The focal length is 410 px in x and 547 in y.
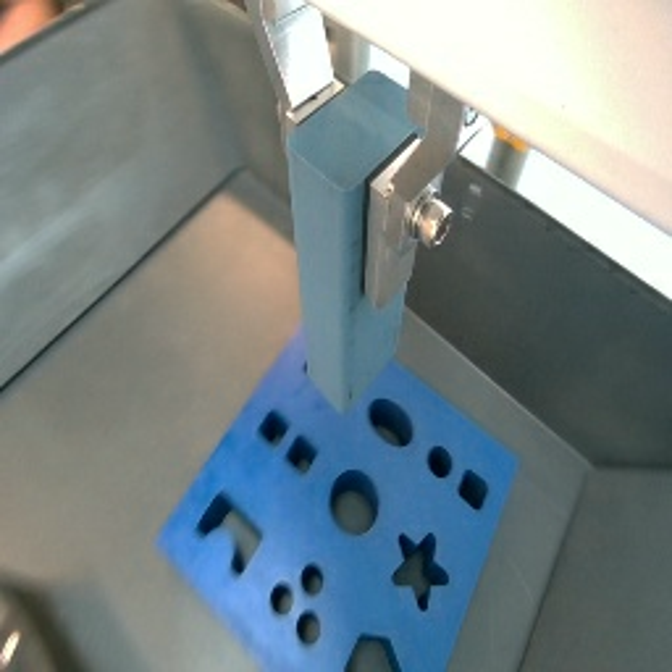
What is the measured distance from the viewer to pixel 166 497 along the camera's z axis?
0.398m

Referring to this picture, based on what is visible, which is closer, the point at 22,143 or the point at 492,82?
the point at 492,82

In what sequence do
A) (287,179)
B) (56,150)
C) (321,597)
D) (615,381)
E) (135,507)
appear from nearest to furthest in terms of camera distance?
(321,597) < (615,381) < (135,507) < (56,150) < (287,179)

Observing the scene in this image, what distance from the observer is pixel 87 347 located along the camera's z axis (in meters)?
0.464

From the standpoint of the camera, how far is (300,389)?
0.394 m

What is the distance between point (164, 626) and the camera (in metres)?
0.354

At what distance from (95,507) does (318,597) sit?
0.231m

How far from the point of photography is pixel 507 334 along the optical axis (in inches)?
16.57

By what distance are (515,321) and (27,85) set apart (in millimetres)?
506

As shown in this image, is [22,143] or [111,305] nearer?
[22,143]

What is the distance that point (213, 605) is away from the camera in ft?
1.040

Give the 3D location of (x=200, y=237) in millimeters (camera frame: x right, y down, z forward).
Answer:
(-166, -96, 533)

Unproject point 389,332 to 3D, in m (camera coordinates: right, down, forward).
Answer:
(0.027, -0.001, 0.183)

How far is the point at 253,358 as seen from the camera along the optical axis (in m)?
0.462

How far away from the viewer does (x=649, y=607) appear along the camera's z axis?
305mm

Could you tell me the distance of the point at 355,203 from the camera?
117 millimetres

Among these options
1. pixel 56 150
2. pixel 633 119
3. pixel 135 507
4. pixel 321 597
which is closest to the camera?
pixel 633 119

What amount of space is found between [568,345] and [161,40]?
1.645ft

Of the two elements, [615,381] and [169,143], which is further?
[169,143]

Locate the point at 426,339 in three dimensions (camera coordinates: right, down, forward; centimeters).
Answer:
(11.4, 0.4, 47.7)

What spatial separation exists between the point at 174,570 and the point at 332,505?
0.151 m

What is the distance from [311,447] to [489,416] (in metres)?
0.199

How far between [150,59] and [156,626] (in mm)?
447
